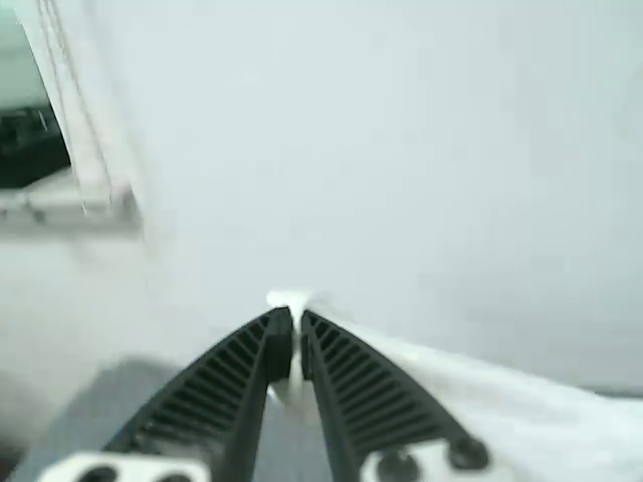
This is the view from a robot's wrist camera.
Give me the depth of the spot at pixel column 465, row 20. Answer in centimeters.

43.0 cm

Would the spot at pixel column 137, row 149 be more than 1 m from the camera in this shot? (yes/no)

No

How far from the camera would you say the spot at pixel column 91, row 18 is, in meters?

0.533 m

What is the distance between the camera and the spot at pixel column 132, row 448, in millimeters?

78 mm

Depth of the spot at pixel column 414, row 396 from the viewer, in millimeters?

92 mm

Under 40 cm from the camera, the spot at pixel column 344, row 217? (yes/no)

No

